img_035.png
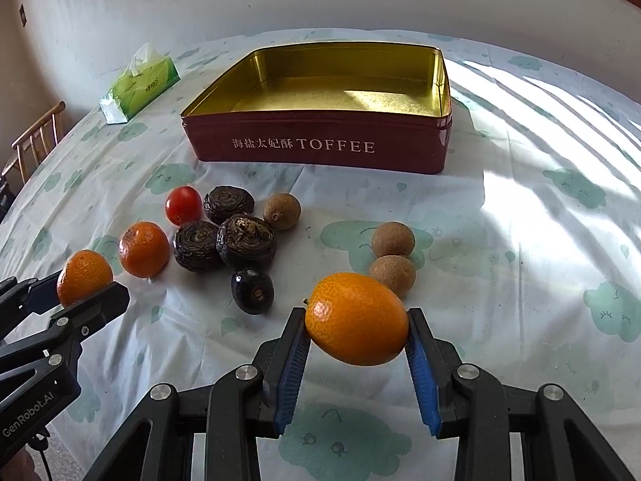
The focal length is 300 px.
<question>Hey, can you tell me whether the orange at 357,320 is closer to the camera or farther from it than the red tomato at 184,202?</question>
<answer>closer</answer>
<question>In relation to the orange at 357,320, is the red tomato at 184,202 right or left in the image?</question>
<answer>left</answer>
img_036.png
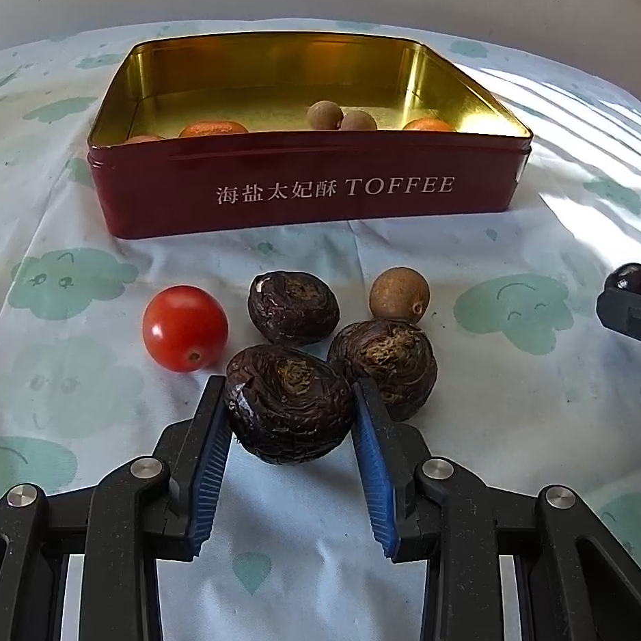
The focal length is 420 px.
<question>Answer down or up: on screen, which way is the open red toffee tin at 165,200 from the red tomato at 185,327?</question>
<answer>up</answer>
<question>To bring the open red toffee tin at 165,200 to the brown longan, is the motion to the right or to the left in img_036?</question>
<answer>right</answer>
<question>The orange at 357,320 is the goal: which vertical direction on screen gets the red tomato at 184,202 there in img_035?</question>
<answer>down</answer>
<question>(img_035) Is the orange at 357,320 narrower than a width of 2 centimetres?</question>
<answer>no</answer>
